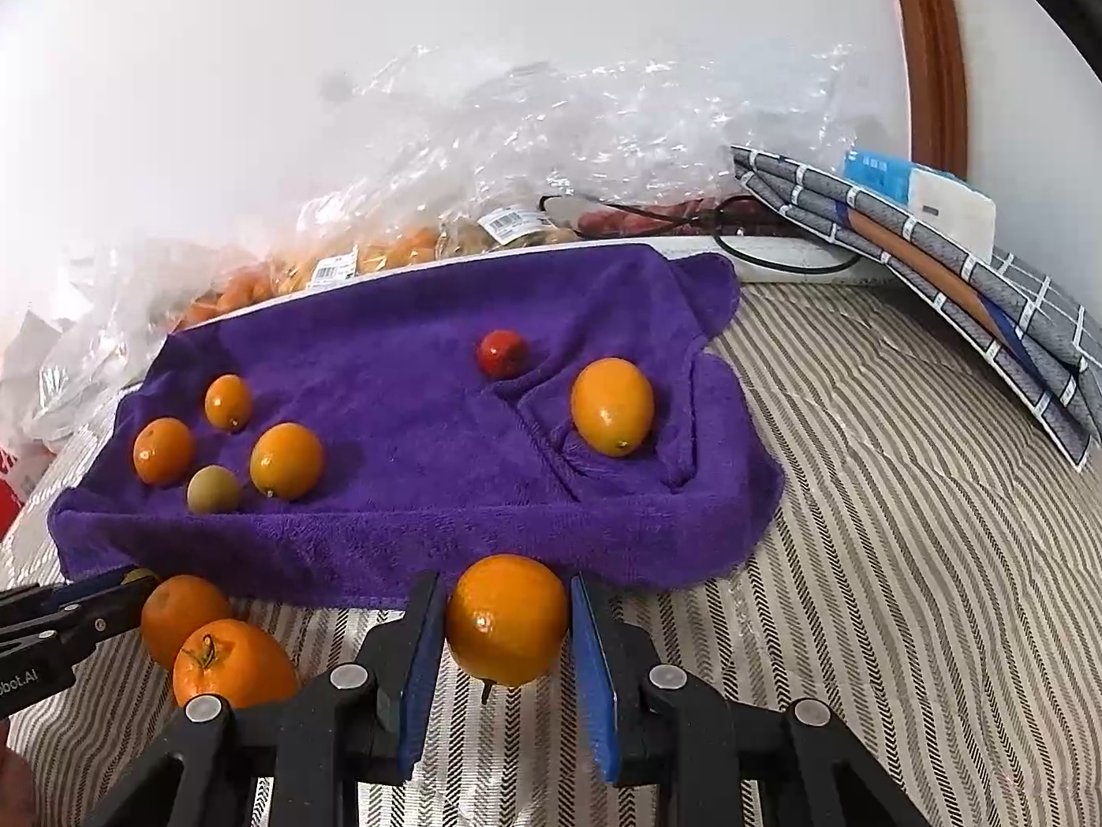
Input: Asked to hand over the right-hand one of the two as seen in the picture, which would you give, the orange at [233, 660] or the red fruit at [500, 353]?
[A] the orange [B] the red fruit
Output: B
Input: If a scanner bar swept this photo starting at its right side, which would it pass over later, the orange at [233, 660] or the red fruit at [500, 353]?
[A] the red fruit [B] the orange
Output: B
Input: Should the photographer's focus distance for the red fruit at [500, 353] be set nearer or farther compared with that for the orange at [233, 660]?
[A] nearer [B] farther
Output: B
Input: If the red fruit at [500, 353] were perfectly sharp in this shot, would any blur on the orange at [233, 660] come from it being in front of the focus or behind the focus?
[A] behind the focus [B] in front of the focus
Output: B
